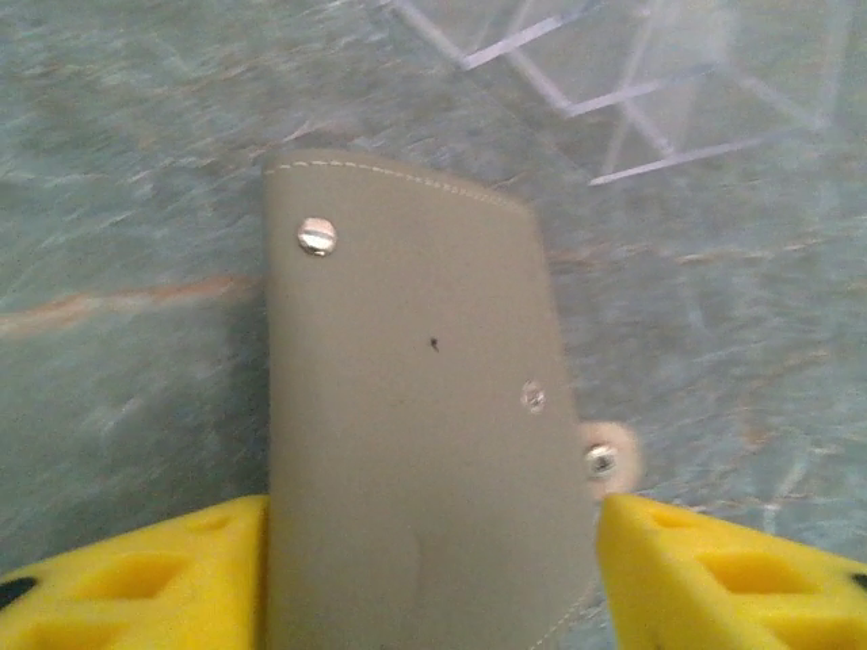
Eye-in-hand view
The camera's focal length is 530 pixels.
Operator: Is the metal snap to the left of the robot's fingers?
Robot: yes
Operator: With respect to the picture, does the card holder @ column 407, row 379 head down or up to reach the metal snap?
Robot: up
